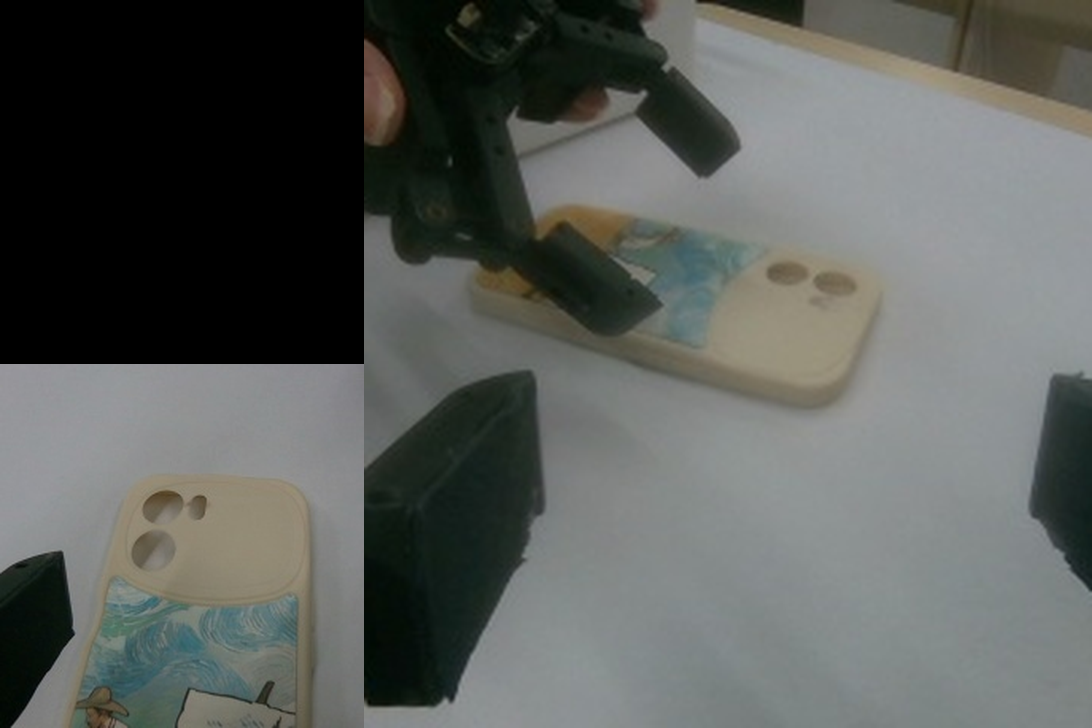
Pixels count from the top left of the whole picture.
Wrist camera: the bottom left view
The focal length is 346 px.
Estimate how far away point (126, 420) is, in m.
0.197
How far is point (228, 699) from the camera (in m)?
0.113
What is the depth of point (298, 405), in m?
0.190
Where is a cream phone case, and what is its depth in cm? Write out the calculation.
Position in the image: (223, 585)
Edge pixels: (100, 601), (310, 601)
Span in pixels = 310 - 100 = 210 px
True span ≈ 8.0 cm
Distance = focal length · true span / span in pixels = 346 · 8.0 / 210 = 13.2 cm
